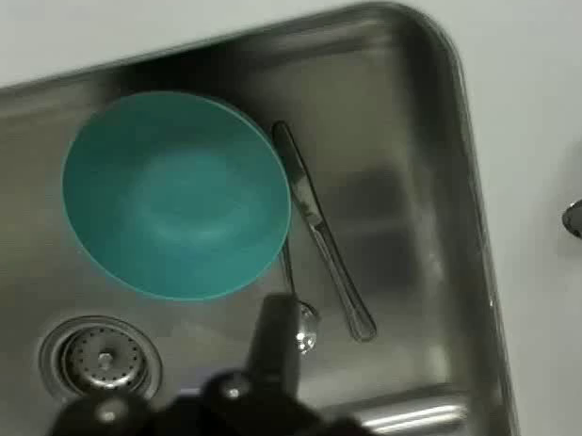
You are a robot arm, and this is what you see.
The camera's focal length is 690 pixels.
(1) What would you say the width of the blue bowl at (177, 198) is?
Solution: 7.0 inches.
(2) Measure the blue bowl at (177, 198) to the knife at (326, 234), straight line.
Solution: 5.2 inches.
